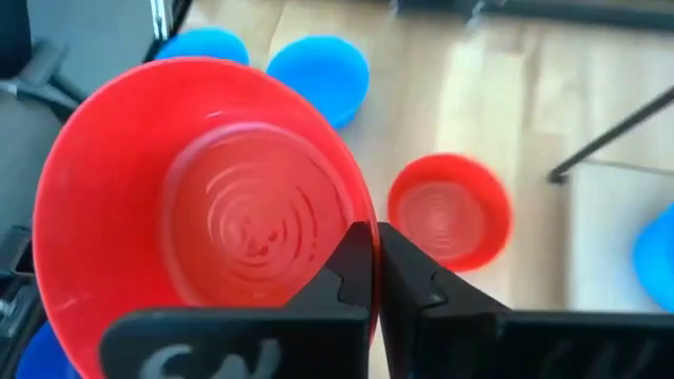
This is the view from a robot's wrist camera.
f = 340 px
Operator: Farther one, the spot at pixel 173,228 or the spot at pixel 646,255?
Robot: The spot at pixel 646,255
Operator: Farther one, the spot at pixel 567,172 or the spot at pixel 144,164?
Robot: The spot at pixel 567,172
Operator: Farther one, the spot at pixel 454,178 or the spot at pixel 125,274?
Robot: The spot at pixel 454,178
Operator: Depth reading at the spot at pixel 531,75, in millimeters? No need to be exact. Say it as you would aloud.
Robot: Five hundred nine millimetres
